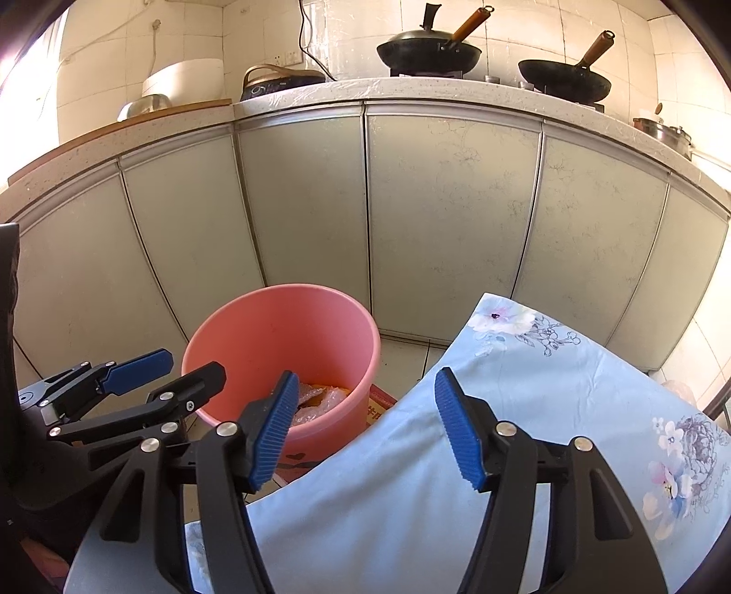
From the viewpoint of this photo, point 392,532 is 5.8 inches away.
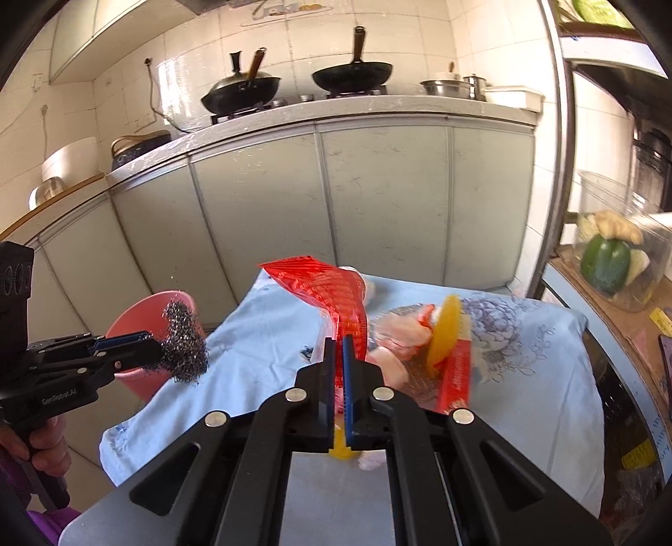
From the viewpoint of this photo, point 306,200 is 29.3 inches away.
